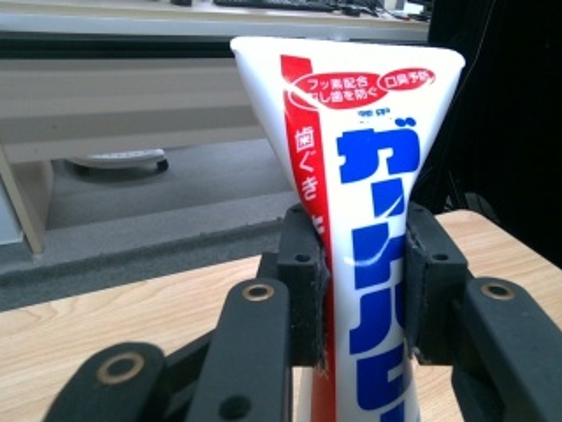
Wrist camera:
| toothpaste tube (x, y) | 364,203 |
